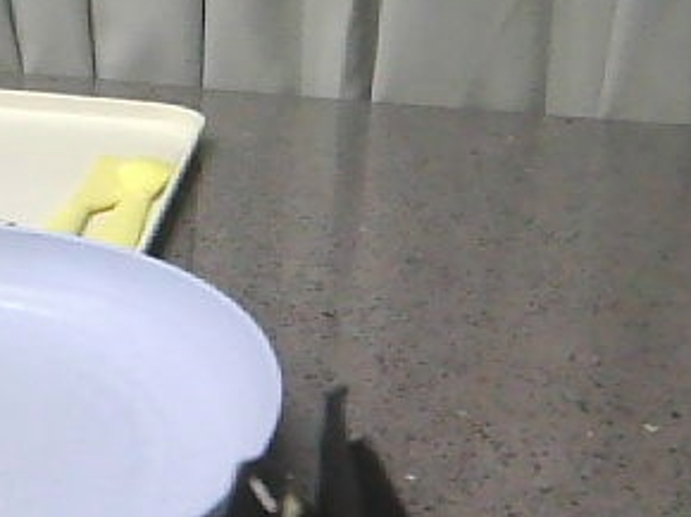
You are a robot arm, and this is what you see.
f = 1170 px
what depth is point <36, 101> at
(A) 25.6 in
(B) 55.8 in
A
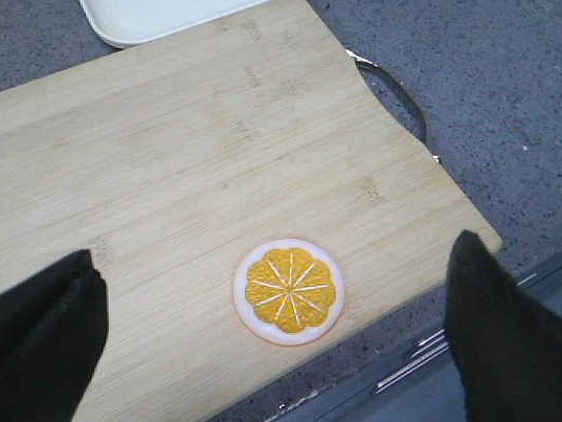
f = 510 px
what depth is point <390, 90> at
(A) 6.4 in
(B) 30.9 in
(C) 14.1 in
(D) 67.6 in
C
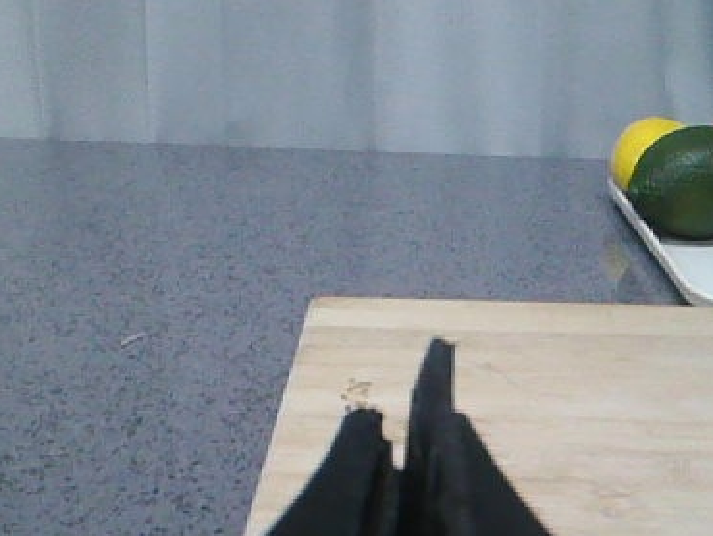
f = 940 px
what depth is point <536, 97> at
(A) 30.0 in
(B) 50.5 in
A
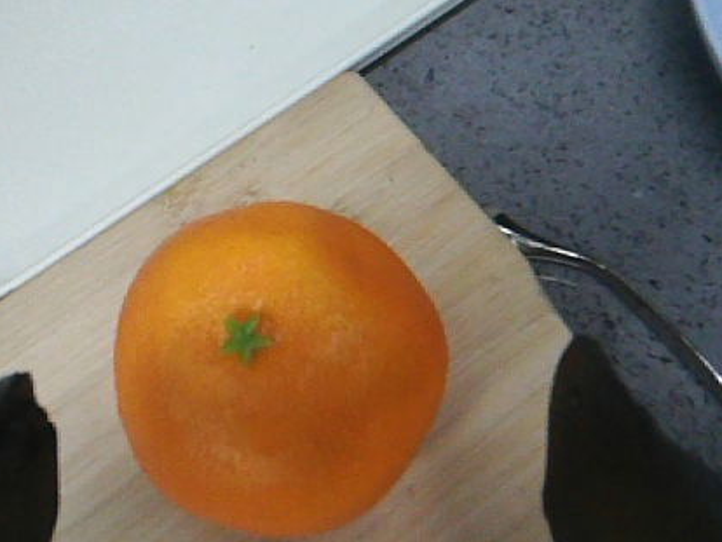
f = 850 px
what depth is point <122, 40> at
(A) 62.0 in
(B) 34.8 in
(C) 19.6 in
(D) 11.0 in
D
